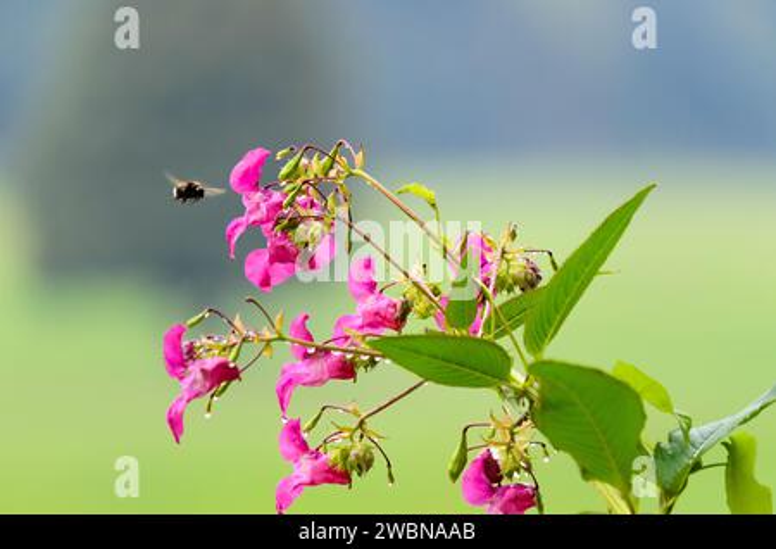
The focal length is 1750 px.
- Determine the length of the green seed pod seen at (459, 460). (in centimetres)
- Around 1.5cm
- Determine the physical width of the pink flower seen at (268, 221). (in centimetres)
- Around 3.3cm
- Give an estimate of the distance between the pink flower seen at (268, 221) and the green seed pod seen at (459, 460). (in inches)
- Around 4.2in
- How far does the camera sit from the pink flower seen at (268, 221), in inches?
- Around 22.5in
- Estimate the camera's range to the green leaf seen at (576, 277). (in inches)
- Around 19.6in
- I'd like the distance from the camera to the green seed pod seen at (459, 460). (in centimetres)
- Around 52.3cm
